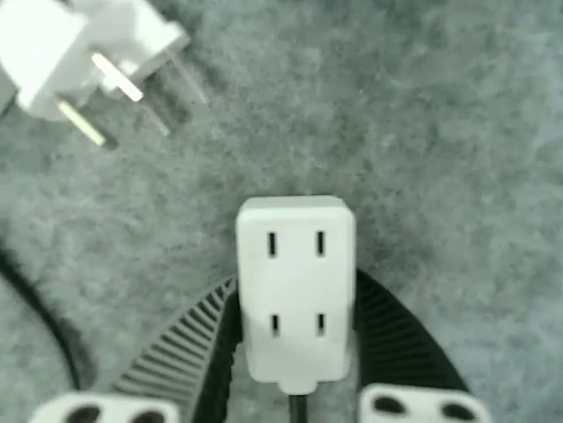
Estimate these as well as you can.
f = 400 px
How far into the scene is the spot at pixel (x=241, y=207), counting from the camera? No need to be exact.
4 inches

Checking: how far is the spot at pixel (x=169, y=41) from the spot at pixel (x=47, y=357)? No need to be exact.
4 inches

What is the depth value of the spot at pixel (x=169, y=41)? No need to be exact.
3 inches

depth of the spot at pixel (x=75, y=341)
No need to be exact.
5 inches

